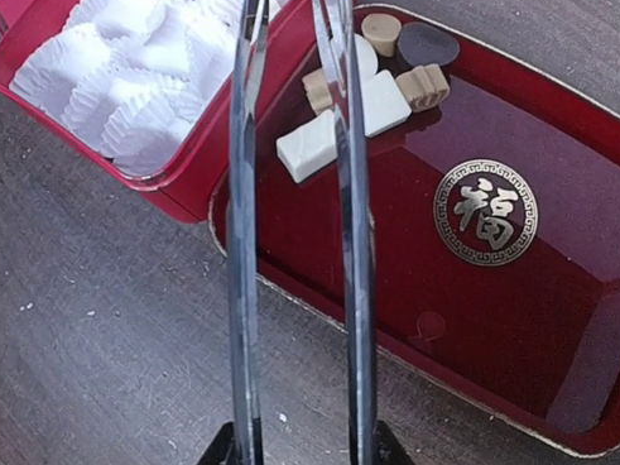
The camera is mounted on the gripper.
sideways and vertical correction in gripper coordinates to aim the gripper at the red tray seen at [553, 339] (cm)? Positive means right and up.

[+12.3, -4.1]

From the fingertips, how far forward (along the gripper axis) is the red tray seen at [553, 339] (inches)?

2.9

